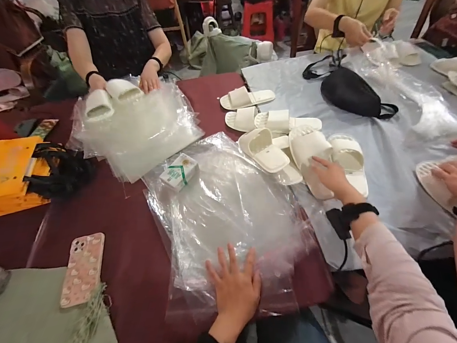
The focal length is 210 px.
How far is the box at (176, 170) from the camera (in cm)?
63.7
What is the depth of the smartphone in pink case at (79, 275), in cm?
51.2
